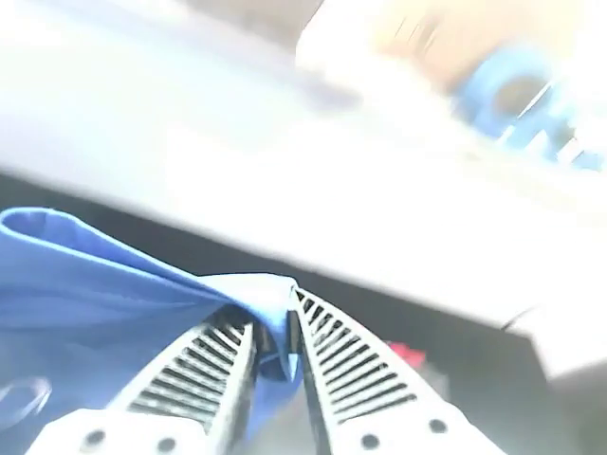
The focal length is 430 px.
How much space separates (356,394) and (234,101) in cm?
41.2

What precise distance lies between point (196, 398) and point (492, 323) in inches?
26.30

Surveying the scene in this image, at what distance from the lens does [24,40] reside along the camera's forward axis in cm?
42.9

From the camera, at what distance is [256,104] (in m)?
0.46

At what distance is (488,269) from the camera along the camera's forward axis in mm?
595

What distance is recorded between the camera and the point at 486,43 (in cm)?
48.9

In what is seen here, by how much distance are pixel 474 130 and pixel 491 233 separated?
137 mm

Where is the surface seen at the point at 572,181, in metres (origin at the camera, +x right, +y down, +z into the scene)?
(0.325, -0.046, 0.516)

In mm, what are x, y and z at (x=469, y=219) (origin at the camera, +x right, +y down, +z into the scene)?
(212, 0, 542)

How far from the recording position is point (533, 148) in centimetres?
52.6

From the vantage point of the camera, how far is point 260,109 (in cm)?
46.3

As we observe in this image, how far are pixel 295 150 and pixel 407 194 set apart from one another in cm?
14.7

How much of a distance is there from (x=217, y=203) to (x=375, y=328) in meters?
0.26

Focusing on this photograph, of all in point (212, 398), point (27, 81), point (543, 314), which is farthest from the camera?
point (543, 314)

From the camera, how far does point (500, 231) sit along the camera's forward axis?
0.55 meters

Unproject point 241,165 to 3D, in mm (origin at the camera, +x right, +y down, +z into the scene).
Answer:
(-68, -64, 507)

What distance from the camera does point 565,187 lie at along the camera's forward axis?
512 millimetres

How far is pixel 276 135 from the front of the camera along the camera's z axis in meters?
0.48

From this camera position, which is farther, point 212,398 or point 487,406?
point 487,406

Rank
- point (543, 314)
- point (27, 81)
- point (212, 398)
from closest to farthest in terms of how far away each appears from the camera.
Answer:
point (212, 398)
point (27, 81)
point (543, 314)

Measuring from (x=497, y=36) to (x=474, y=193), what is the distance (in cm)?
17.8

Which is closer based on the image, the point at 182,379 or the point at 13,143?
the point at 182,379
